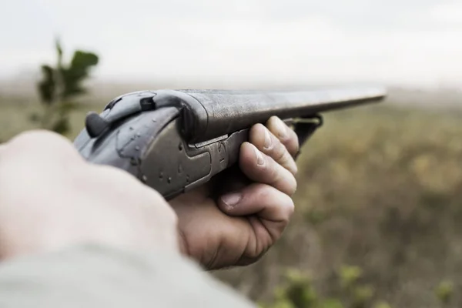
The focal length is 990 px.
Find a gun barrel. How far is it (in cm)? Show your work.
Location: (269, 105)
Edges: (202, 118), (386, 93)
Span in the image = sqrt((386 - 202)^2 + (118 - 93)^2) = 186 px
Real span ≈ 17.0 cm
Distance = focal length * real span / span in the image = 990 * 17.0 / 186 = 90.5 cm
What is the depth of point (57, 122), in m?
1.012
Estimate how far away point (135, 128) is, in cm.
68.2
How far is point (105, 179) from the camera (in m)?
0.586
